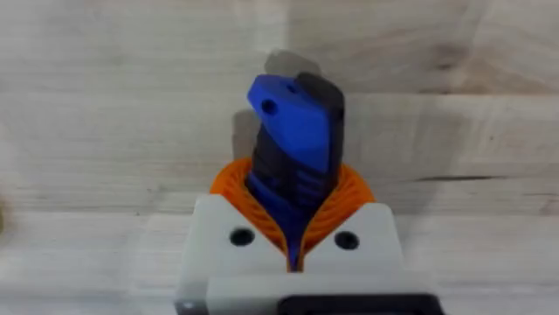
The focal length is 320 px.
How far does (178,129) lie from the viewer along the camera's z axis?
0.653ft

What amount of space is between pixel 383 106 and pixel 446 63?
4.0 cm

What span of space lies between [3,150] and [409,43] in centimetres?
25.7

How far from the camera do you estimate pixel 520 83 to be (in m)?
0.186

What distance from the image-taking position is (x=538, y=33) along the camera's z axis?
17.1cm

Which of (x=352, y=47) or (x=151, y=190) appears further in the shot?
(x=151, y=190)

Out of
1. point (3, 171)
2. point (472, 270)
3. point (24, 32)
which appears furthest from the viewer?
point (472, 270)

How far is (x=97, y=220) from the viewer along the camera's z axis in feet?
0.785

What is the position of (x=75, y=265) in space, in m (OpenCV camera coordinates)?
(-0.174, 0.094, 0.266)

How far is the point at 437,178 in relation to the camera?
223 mm

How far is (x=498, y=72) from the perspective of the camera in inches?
7.18

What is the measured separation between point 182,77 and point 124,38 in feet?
0.113

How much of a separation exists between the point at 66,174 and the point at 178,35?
0.422ft

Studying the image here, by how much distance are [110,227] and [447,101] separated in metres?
0.252

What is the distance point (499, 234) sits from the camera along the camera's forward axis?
0.253 meters

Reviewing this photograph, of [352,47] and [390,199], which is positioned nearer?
[352,47]

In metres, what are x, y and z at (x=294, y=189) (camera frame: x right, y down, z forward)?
(0.006, 0.019, 0.167)

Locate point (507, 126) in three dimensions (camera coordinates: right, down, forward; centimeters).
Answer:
(14.2, -1.6, 20.2)

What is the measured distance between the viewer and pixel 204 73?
18.0cm

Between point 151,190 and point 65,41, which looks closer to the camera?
point 65,41

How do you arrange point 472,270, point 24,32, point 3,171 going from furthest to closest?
point 472,270 → point 3,171 → point 24,32

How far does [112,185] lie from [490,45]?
9.85 inches

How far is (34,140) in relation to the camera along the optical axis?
0.662 feet
